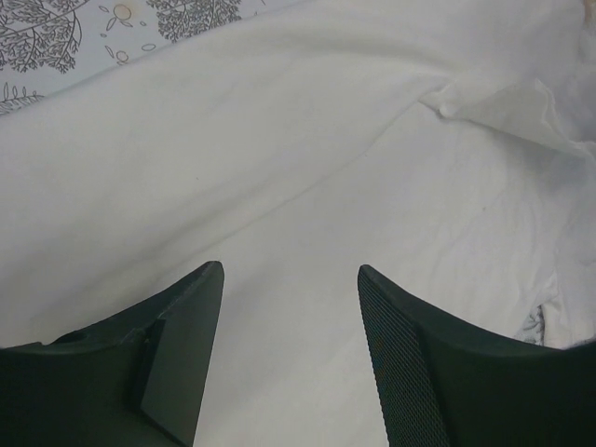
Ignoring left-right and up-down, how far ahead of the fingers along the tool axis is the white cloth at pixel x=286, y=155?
About 11.7 centimeters.
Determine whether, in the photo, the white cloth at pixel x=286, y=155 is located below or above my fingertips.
Above.
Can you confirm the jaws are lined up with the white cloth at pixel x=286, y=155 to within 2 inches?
Yes.
